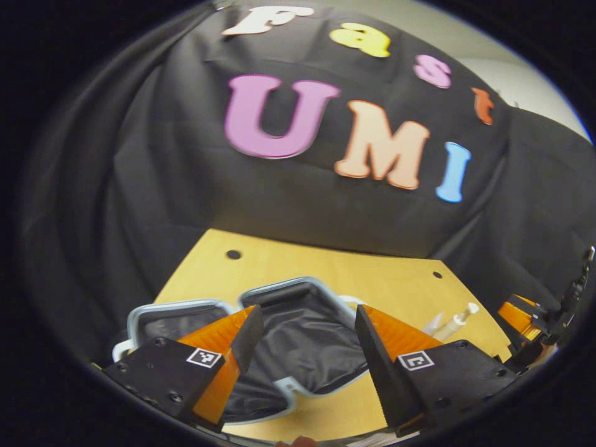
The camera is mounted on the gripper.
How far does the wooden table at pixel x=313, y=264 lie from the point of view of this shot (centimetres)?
65 centimetres.
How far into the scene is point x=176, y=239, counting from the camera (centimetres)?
70 centimetres.
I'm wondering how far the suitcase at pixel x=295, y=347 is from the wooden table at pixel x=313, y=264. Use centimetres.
35 centimetres.
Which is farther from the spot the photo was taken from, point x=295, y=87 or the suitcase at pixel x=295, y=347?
Point x=295, y=87.
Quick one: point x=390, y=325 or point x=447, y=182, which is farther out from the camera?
Point x=447, y=182.
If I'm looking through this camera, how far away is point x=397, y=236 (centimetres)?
74 centimetres.
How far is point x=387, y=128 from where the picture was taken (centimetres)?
53 centimetres.
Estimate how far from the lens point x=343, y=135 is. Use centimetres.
54 centimetres.
